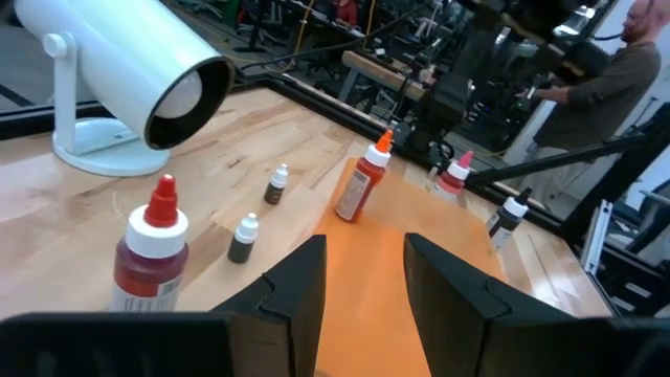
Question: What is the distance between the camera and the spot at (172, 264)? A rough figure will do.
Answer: 17 cm

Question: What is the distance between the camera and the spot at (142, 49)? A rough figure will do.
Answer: 27 cm

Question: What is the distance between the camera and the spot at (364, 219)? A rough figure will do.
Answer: 45 cm

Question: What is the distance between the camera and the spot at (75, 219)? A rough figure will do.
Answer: 27 cm

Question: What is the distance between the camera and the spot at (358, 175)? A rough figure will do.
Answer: 40 cm

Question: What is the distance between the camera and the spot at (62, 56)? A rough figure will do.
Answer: 26 cm

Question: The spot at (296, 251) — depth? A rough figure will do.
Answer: 9 cm

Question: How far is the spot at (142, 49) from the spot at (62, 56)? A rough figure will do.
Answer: 6 cm

